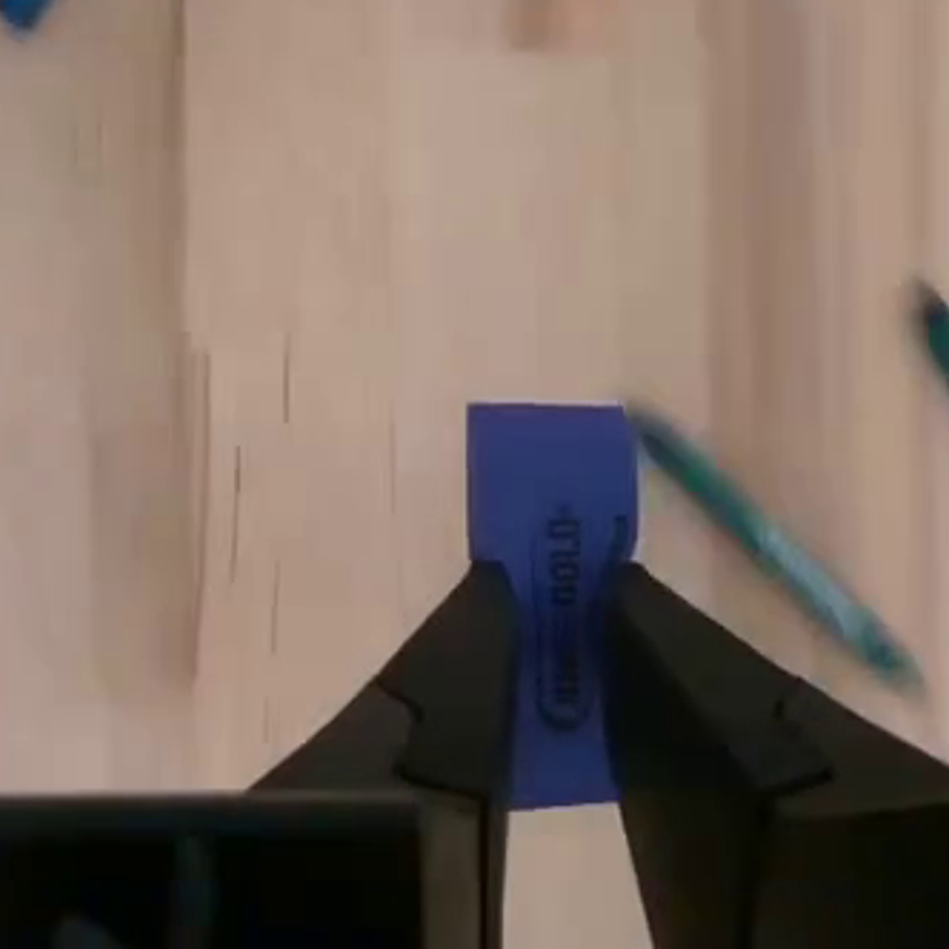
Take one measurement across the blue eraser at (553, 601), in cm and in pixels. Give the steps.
True size ≈ 4.4 cm
Endpoints: (553, 407), (553, 804)
Apparent size = 804 - 407 = 397 px
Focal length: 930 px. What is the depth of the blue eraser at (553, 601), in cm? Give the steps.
Depth = focal length · true size / apparent size = 930 · 4.4 / 397 = 10.3 cm
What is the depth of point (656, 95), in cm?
20.8
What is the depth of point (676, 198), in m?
0.21
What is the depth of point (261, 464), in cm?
19.7
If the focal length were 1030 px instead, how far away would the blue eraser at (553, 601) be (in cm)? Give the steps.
Depth = focal length · true size / apparent size = 1030 · 4.4 / 397 = 11.4 cm
